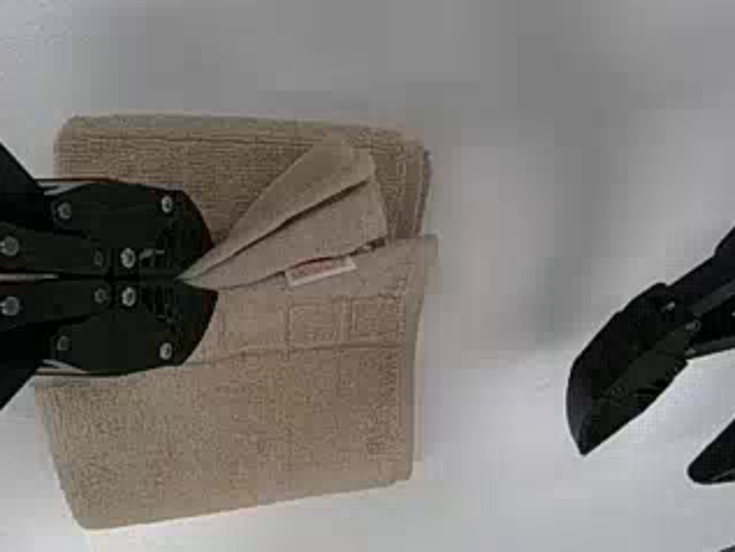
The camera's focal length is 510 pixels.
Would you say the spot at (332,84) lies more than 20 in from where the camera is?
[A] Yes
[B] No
[B] No
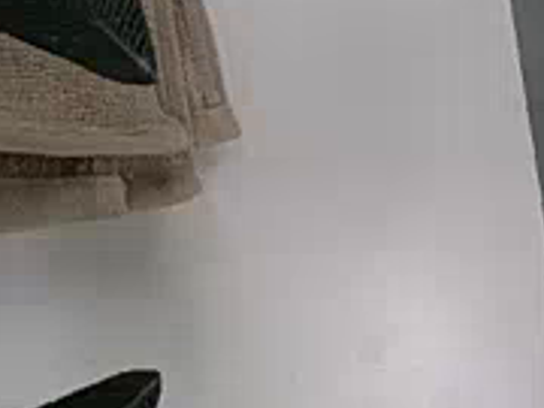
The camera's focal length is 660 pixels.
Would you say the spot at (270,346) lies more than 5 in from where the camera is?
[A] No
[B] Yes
[B] Yes
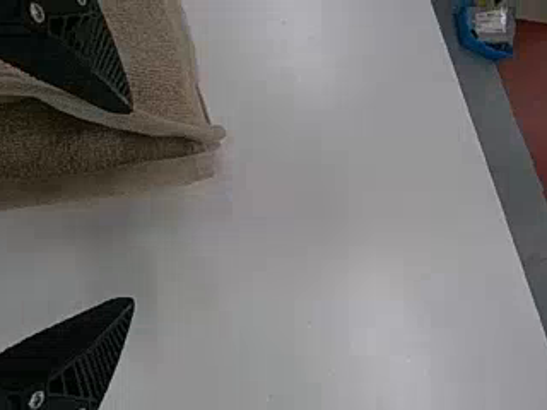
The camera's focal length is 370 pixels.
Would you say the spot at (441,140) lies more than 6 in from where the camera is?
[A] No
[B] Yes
[B] Yes
